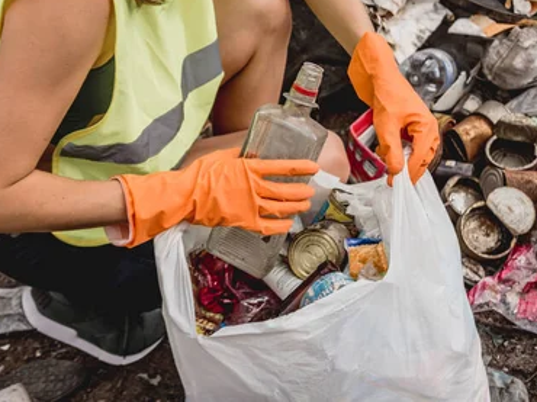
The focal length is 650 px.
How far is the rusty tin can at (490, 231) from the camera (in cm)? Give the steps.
Edges: (463, 212), (505, 257)
Actual size ≈ 19.4 cm
Size in pixels = sqrt((505 - 463)^2 + (257 - 212)^2) = 62 px
Distance from the camera = focal length * actual size / size in pixels = 650 * 19.4 / 62 = 203.4 cm
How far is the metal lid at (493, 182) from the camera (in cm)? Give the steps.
Edges: (486, 166), (486, 196)
Actual size ≈ 10.0 cm
Size in pixels = 196 - 166 = 30 px
Distance from the camera = focal length * actual size / size in pixels = 650 * 10.0 / 30 = 216.7 cm
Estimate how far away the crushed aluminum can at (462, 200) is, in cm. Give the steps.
Edges: (449, 177), (466, 210)
Actual size ≈ 12.2 cm
Size in pixels = sqrt((466 - 449)^2 + (210 - 177)^2) = 37 px
Distance from the camera = focal length * actual size / size in pixels = 650 * 12.2 / 37 = 214.3 cm
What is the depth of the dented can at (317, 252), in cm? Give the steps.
Edges: (286, 251), (346, 251)
Actual size ≈ 14.9 cm
Size in pixels = 346 - 286 = 60 px
Distance from the camera = focal length * actual size / size in pixels = 650 * 14.9 / 60 = 161.4 cm
